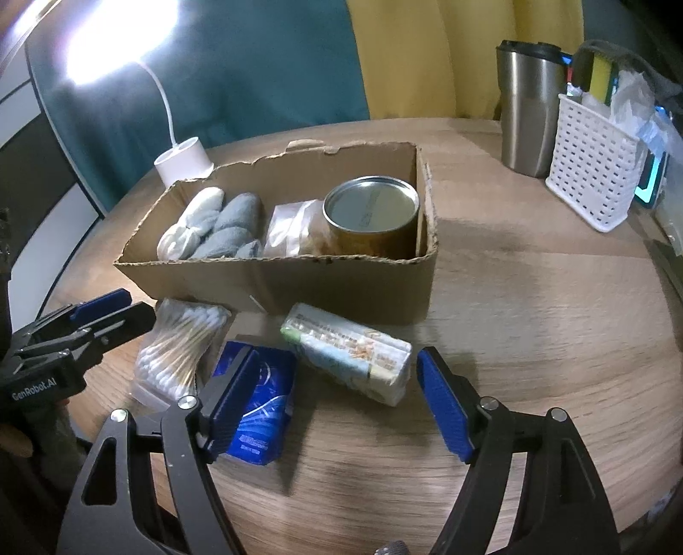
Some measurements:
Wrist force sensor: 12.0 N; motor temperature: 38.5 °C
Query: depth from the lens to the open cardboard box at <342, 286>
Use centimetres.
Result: 13.9
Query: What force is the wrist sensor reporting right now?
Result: The wrist force sensor is reporting 12.0 N.
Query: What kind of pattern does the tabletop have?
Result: It has a light brown wood-grain pattern.
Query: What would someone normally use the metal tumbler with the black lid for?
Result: It is normally used for carrying and drinking hot or cold beverages.
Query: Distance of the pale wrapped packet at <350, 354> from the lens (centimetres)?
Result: 11.2
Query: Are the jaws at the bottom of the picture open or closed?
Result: They are open.
